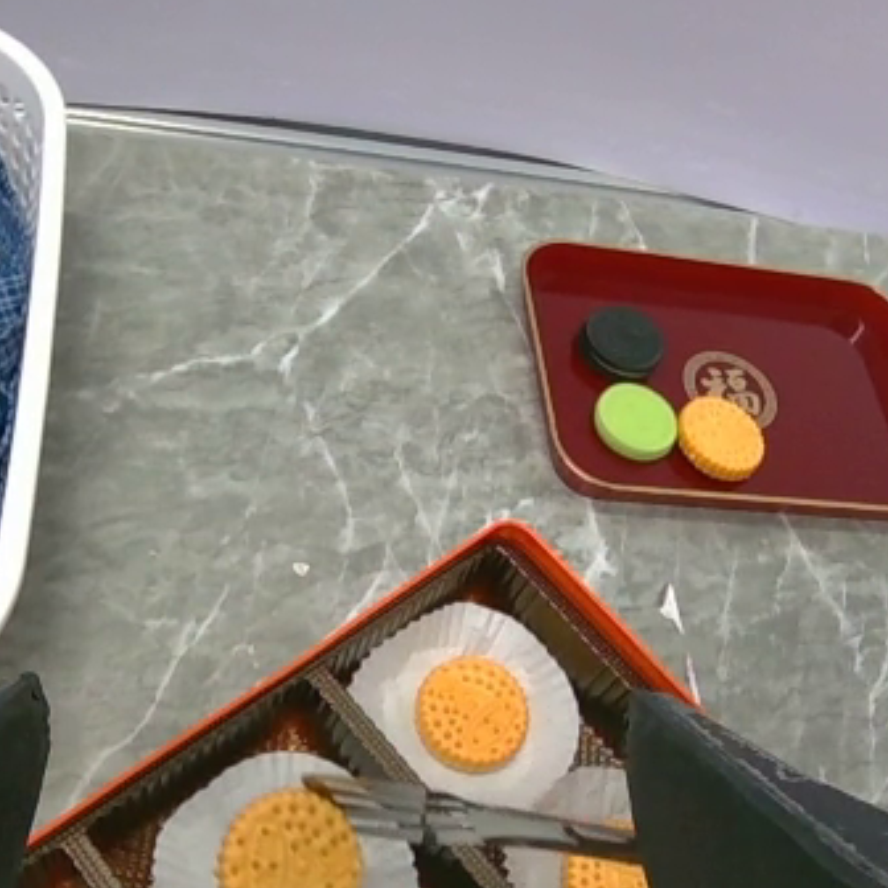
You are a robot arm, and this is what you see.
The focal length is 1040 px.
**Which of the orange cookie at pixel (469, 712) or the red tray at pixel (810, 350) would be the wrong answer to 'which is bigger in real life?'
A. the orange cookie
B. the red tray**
A

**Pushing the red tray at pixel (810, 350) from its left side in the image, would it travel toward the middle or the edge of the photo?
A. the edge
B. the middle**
A

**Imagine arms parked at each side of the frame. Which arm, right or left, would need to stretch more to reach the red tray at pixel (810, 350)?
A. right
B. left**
B

